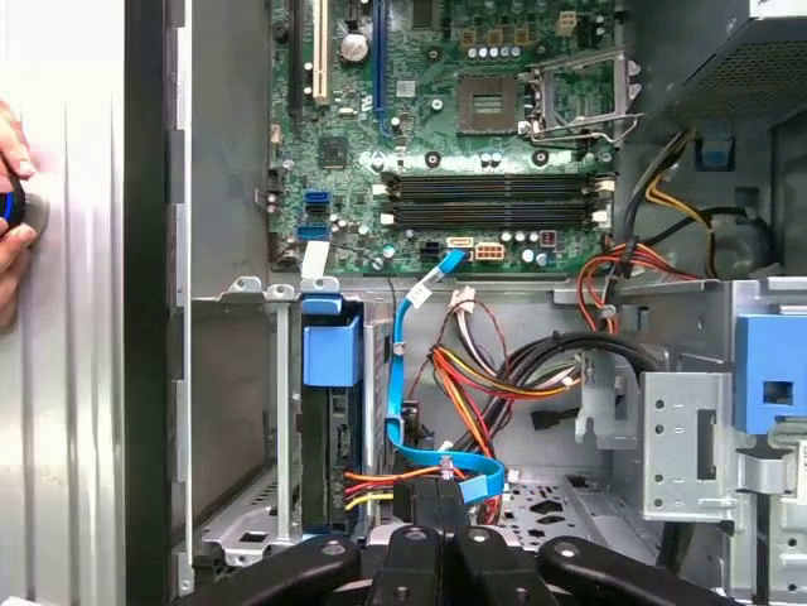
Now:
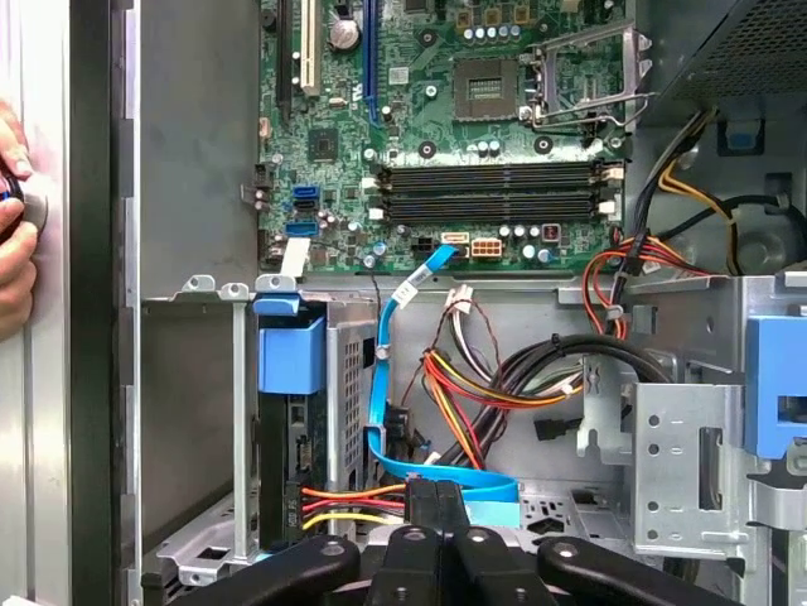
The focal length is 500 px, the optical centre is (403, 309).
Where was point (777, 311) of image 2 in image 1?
[760, 310]
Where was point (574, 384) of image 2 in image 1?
[572, 376]
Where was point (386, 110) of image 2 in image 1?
[395, 121]
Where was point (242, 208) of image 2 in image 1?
[256, 212]
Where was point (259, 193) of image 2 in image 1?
[271, 197]
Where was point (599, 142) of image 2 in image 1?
[591, 156]
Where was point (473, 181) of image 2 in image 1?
[476, 189]
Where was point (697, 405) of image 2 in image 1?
[696, 391]
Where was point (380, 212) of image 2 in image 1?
[391, 218]
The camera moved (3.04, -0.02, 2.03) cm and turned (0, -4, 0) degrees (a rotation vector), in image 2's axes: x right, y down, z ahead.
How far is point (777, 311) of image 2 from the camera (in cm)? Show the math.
Match in image 1: (760, 310)
Lens distortion: small
Corrected for the turn = (760, 310) rotated by (0, 4, 0) degrees = (816, 310)
Shift in x = 816 - 777 = 39 px
Pixels from centre = 816 - 403 = 413 px
Depth = (focal length × move right - pixels from centre × move ahead) / shift = (500 × 3.04 - 413 × 2.03) / 39 = (1520 - 838.39) / 39 = 681.61 / 39 = 17.5 cm
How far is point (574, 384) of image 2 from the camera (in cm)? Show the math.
Match in image 1: (572, 376)
Lens distortion: small
Corrected for the turn = (572, 376) rotated by (0, 4, 0) degrees = (612, 378)
Shift in x = 612 - 574 = 38 px
Pixels from centre = 612 - 403 = 209 px
Depth = (focal length × move right - pixels from centre × move ahead) / shift = (500 × 3.04 - 209 × 2.03) / 38 = (1520 - 424.27) / 38 = 1095.73 / 38 = 28.8 cm
